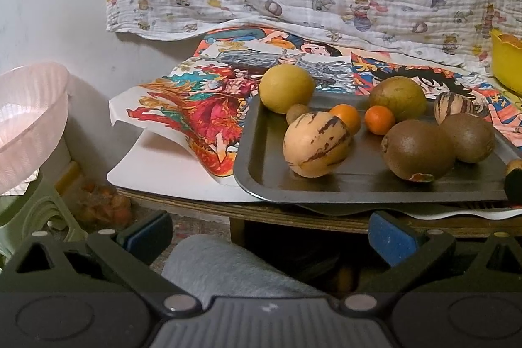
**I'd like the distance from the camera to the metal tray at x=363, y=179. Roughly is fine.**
About 25 centimetres

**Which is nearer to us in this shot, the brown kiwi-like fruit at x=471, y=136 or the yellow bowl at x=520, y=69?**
The brown kiwi-like fruit

